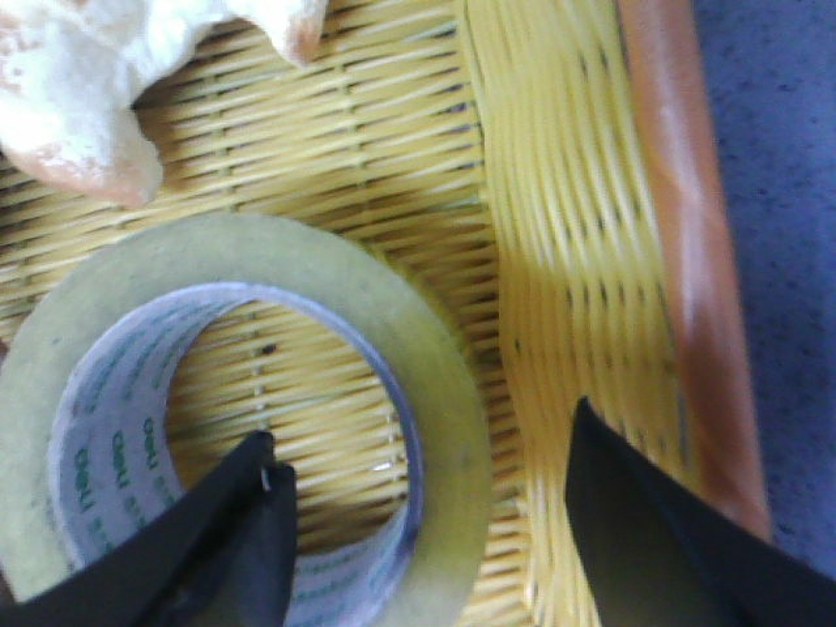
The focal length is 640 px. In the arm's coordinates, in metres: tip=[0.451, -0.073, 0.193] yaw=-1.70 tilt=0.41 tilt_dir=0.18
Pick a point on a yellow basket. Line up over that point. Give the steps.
Yellow basket: pixel (457, 136)
Where the gripper would land: (441, 452)
Gap right in the image ≈ 0.002 m
Gap up in the image ≈ 0.080 m
Image right, in the arm's axes = (cos(yaw), sin(yaw)) = (cos(-1.70), sin(-1.70)) = (-0.129, -0.992)
Image up, in the arm's axes = (-sin(yaw), cos(yaw)) = (0.992, -0.129)
Move = gap right * image right + gap up * image up = 0.002 * (-0.129, -0.992) + 0.080 * (0.992, -0.129) = (0.079, -0.012) m
Target = tip + move = (0.451, -0.073) + (0.079, -0.012) = (0.530, -0.085) m
Distance to move = sqrt(0.079^2 + (-0.012)^2) = 0.080 m
Lined up before moving (within 0.02 m)? 0.080 >= 0.02, so no
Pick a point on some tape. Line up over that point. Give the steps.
Tape: pixel (88, 473)
Where the gripper would land: (441, 452)
Gap right in the image ≈ -0.083 m
Gap up in the image ≈ -0.005 m
Image right, in the arm's axes = (cos(yaw), sin(yaw)) = (cos(-1.70), sin(-1.70)) = (-0.129, -0.992)
Image up, in the arm's axes = (-sin(yaw), cos(yaw)) = (0.992, -0.129)
Move = gap right * image right + gap up * image up = -0.083 * (-0.129, -0.992) + (-0.005) * (0.992, -0.129) = (0.006, 0.083) m
Target = tip + move = (0.451, -0.073) + (0.006, 0.083) = (0.457, 0.010) m
Distance to move = sqrt(0.006^2 + 0.083^2) = 0.083 m
Lined up before moving (within 0.02 m)? 0.083 >= 0.02, so no
